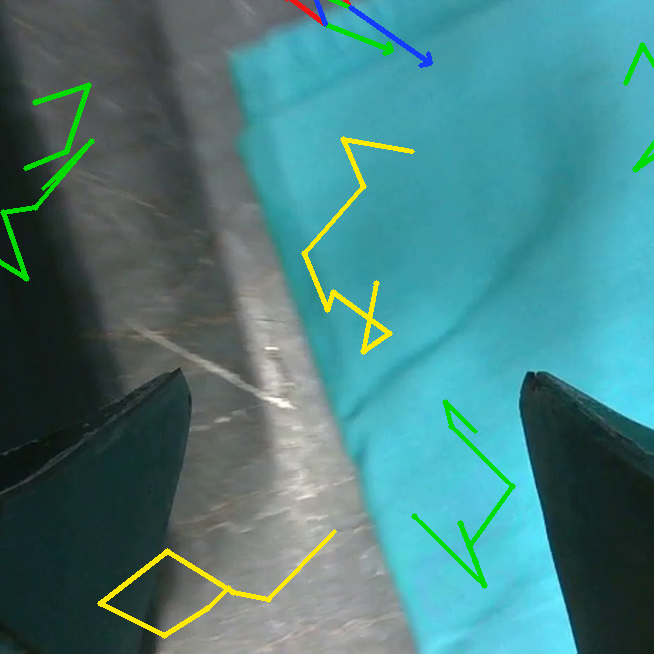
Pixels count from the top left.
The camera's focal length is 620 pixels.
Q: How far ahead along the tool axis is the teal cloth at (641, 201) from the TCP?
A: Something like 66 mm.
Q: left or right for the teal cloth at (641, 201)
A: The teal cloth at (641, 201)? right.
